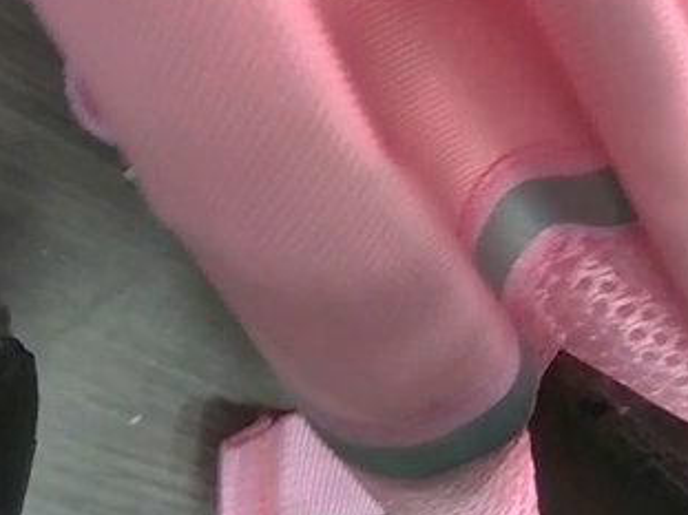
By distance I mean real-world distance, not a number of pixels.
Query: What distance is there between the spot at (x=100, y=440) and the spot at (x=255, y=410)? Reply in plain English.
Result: My estimate is 3.0 cm.
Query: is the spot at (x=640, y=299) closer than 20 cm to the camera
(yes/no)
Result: yes
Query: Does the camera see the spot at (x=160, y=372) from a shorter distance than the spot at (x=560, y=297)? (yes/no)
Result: no
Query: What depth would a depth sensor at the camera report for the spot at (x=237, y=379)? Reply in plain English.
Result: Estimated at 17.6 cm.
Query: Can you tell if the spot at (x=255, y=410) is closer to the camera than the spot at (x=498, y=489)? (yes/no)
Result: no
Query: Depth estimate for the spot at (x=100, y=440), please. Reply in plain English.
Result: It's 16.5 cm away.
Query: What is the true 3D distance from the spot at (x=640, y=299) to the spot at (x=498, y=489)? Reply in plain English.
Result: I'd say 3.4 cm.
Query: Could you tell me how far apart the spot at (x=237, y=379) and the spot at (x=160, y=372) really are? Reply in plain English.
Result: About 1.6 cm, straight-line.
